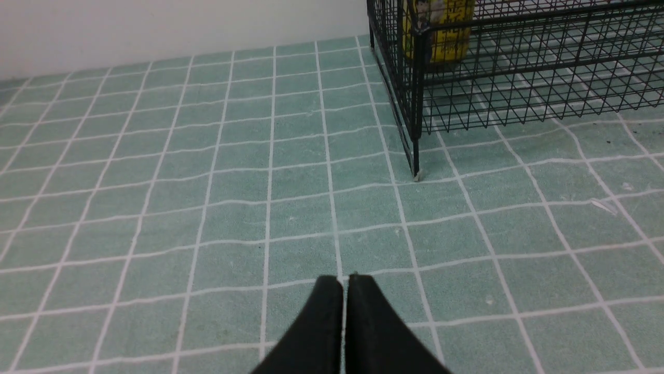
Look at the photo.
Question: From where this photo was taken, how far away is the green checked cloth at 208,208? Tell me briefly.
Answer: Roughly 34.6 cm from the viewpoint.

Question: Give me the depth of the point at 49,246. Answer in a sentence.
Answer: Its depth is about 32.8 cm.

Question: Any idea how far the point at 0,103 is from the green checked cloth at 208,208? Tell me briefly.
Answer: Roughly 32.3 cm in a straight line.

